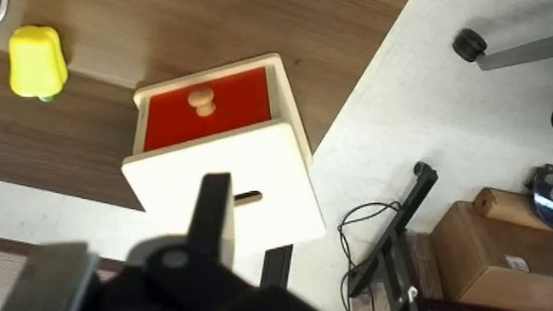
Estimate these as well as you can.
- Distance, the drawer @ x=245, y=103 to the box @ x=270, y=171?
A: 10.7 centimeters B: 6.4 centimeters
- B
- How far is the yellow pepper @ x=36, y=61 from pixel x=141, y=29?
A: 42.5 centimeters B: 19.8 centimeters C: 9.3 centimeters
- C
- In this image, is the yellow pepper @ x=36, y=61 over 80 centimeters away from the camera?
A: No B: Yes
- A
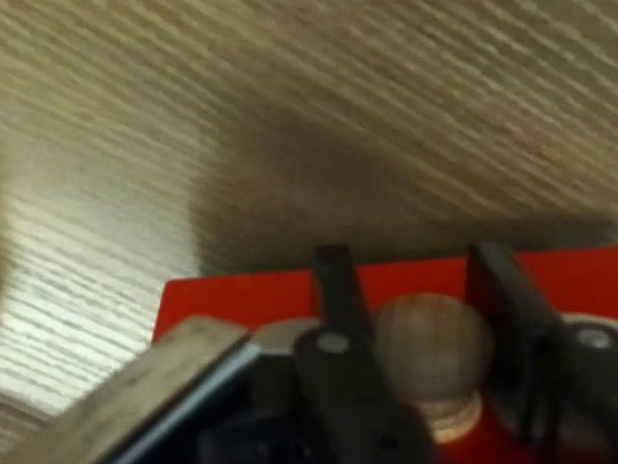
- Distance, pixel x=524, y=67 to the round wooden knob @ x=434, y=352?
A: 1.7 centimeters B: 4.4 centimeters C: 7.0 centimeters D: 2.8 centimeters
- C
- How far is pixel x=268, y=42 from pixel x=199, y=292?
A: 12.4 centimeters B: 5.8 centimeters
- B
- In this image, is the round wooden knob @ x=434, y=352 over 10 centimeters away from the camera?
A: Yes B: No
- A
